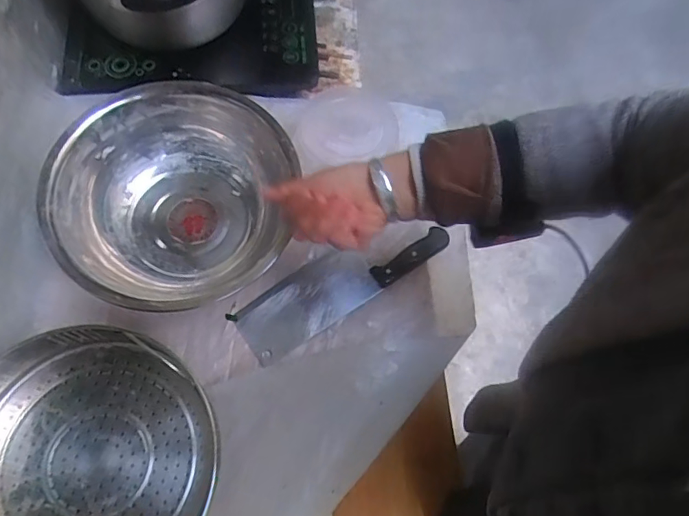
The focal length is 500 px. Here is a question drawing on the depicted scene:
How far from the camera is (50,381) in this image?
496mm

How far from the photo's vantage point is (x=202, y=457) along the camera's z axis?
481 mm

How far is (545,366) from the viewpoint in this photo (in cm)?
32.9

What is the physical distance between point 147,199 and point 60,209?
0.12 meters

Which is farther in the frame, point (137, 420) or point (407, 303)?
point (407, 303)

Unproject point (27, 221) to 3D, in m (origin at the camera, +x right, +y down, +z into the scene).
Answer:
(-0.376, -0.043, 0.597)

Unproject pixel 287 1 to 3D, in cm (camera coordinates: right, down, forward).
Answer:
(-8.7, -39.0, 76.3)

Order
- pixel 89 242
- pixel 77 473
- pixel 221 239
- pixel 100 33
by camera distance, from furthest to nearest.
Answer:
pixel 100 33 → pixel 221 239 → pixel 89 242 → pixel 77 473

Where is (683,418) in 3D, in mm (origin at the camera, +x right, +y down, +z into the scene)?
(142, 67, 211)

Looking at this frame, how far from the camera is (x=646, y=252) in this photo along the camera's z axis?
0.27 m

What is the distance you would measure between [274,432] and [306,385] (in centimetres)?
5.5

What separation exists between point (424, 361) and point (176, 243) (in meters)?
0.35

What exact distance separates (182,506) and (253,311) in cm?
22.7

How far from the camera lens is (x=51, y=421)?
48.2cm

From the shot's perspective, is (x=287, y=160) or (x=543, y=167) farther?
(x=287, y=160)

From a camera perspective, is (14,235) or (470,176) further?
(14,235)

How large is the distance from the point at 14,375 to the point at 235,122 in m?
0.37

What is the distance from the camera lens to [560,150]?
0.42 metres

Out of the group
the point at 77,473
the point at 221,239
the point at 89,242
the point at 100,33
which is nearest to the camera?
the point at 77,473

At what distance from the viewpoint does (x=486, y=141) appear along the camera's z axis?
0.44 metres

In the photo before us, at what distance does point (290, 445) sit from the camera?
0.48 m

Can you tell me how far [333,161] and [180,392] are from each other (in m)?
0.31

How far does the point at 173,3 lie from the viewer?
1.823 feet
